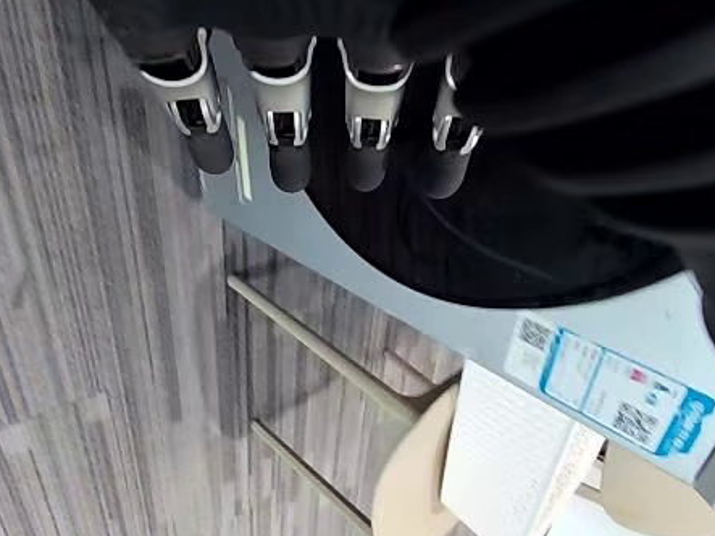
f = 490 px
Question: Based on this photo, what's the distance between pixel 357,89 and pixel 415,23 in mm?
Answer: 66 mm

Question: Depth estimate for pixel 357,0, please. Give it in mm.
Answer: 69 mm

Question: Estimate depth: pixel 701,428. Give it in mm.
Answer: 302 mm

